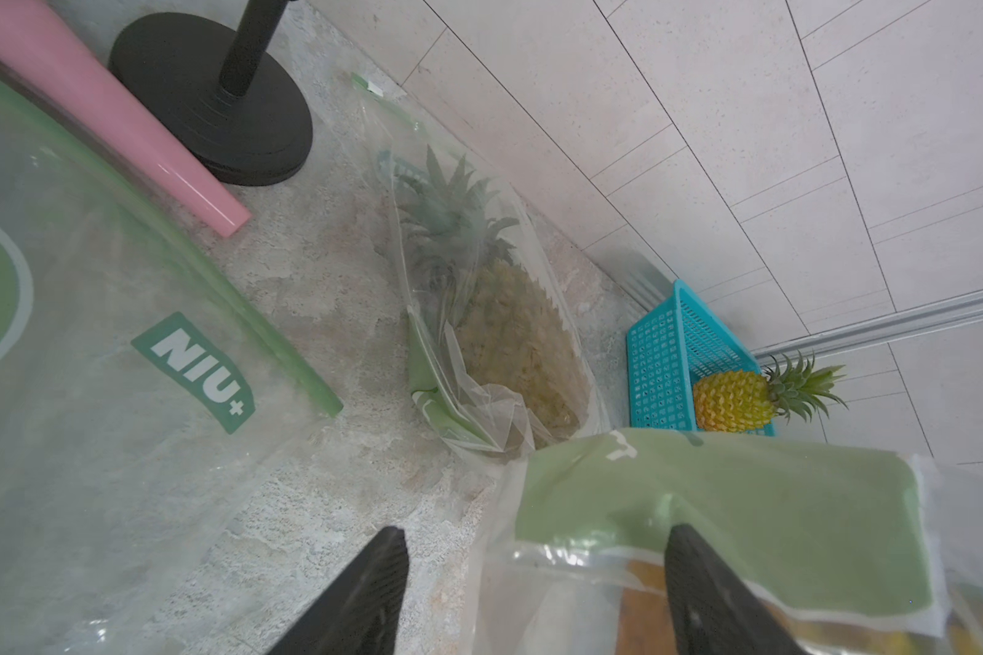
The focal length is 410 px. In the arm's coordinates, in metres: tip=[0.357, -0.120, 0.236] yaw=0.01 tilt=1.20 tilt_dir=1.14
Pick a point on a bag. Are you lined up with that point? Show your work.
Bag: at (139, 392)
Going straight down, the gripper lands at: (237, 554)
Error right in the picture: about -0.067 m
Error up in the picture: about 0.068 m
Picture right, in the arm's axes = (cos(yaw), sin(yaw)) = (cos(0.01), sin(0.01)) = (1.000, 0.010)
Picture up, in the arm's axes = (-sin(yaw), cos(yaw)) = (-0.010, 1.000)
Move = error right * picture right + error up * picture up = -0.067 * (1.000, 0.010) + 0.068 * (-0.010, 1.000) = (-0.068, 0.067) m
Goal = tip + move = (0.357, -0.120) + (-0.068, 0.067) = (0.289, -0.053) m
Length of the move = sqrt((-0.068)^2 + 0.067^2) = 0.095 m
Lined up (within 0.02 m)? 0.095 >= 0.02, so no
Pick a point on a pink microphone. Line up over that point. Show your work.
Pink microphone: at (66, 79)
Going straight down, the gripper lands at: (237, 554)
Error right in the picture: about -0.148 m
Error up in the picture: about 0.195 m
Picture right, in the arm's axes = (cos(yaw), sin(yaw)) = (cos(0.01), sin(0.01)) = (1.000, 0.010)
Picture up, in the arm's axes = (-sin(yaw), cos(yaw)) = (-0.010, 1.000)
Move = error right * picture right + error up * picture up = -0.148 * (1.000, 0.010) + 0.195 * (-0.010, 1.000) = (-0.150, 0.194) m
Goal = tip + move = (0.357, -0.120) + (-0.150, 0.194) = (0.207, 0.074) m
Length of the move = sqrt((-0.150)^2 + 0.194^2) = 0.245 m
Lined up to begin with (within 0.02 m)? 0.245 >= 0.02, so no
